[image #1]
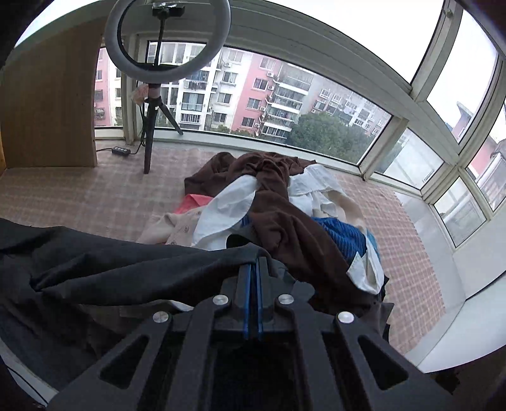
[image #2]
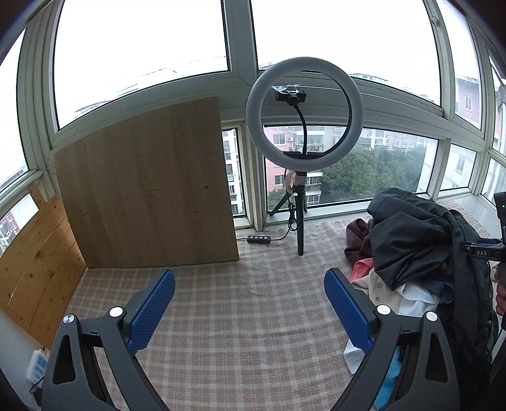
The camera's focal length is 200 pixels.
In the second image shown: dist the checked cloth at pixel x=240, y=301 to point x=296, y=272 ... 15 centimetres
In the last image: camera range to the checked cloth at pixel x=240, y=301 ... 39 centimetres
